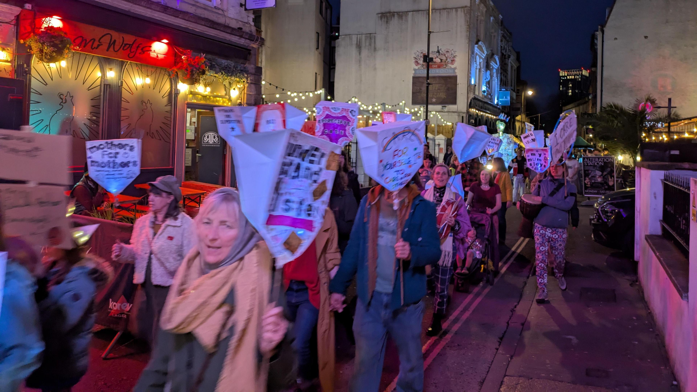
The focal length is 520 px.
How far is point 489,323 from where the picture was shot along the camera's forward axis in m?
6.48

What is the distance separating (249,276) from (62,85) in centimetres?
1072

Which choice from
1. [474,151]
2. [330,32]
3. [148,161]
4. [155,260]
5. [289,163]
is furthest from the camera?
[330,32]

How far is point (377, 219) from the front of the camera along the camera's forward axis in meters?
3.85

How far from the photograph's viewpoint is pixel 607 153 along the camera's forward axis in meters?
27.0

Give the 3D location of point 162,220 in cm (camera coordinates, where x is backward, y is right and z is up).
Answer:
(-429, -153, -20)

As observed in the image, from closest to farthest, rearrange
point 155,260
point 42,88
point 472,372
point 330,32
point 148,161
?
point 155,260 → point 472,372 → point 42,88 → point 148,161 → point 330,32

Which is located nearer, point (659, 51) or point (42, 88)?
point (42, 88)

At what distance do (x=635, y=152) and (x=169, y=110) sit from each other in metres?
18.9

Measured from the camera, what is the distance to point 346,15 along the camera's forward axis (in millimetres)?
39906

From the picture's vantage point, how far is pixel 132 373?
4.91 m

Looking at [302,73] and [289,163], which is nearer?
[289,163]

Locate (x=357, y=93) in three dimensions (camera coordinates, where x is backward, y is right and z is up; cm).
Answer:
(-3984, 66, 779)

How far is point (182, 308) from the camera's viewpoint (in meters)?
2.29

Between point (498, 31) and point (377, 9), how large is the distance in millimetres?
16874

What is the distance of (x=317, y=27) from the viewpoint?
1448 inches

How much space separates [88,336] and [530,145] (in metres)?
11.9

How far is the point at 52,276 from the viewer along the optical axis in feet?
10.2

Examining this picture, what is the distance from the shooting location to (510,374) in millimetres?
4980

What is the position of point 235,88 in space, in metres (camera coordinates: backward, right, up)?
(-15.86, -3.44, 3.26)

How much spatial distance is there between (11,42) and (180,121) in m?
4.57

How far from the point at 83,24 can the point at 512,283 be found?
9977mm

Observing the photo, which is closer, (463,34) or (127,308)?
(127,308)
